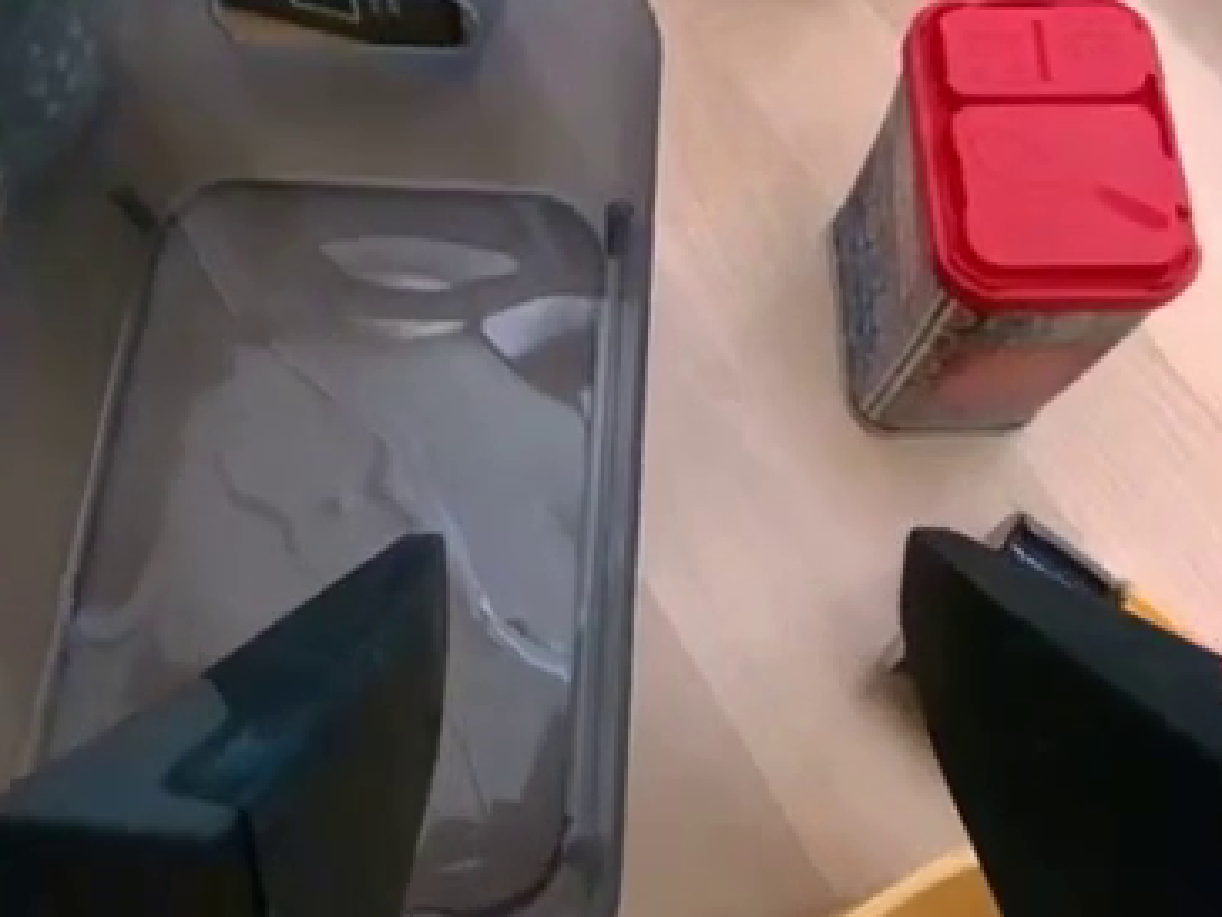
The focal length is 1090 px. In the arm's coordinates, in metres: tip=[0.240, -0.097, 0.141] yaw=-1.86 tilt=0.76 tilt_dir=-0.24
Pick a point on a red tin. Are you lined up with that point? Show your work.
Red tin: pixel (1018, 209)
Where the gripper would land if it went straight down: (651, 740)
Offset right in the picture: about 0.067 m
Offset up in the picture: about 0.085 m
Picture right, in the arm's axes = (cos(yaw), sin(yaw)) = (cos(-1.86), sin(-1.86)) = (-0.285, -0.958)
Picture up, in the arm's axes = (-sin(yaw), cos(yaw)) = (0.958, -0.285)
Move = offset right * picture right + offset up * picture up = 0.067 * (-0.285, -0.958) + 0.085 * (0.958, -0.285) = (0.062, -0.088) m
Goal = tip + move = (0.240, -0.097) + (0.062, -0.088) = (0.302, -0.185) m
Length of the move = sqrt(0.062^2 + (-0.088)^2) = 0.108 m
Lined up (within 0.02 m)? 0.108 >= 0.02, so no
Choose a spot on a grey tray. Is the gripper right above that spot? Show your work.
Grey tray: pixel (354, 465)
Where the gripper would land if it went straight down: (651, 740)
Offset right in the picture: about -0.072 m
Offset up in the picture: about 0.064 m
Picture right, in the arm's axes = (cos(yaw), sin(yaw)) = (cos(-1.86), sin(-1.86)) = (-0.285, -0.958)
Picture up, in the arm's axes = (-sin(yaw), cos(yaw)) = (0.958, -0.285)
Move = offset right * picture right + offset up * picture up = -0.072 * (-0.285, -0.958) + 0.064 * (0.958, -0.285) = (0.082, 0.051) m
Goal = tip + move = (0.240, -0.097) + (0.082, 0.051) = (0.322, -0.046) m
Length of the move = sqrt(0.082^2 + 0.051^2) = 0.097 m
Lined up (within 0.02 m)? 0.097 >= 0.02, so no
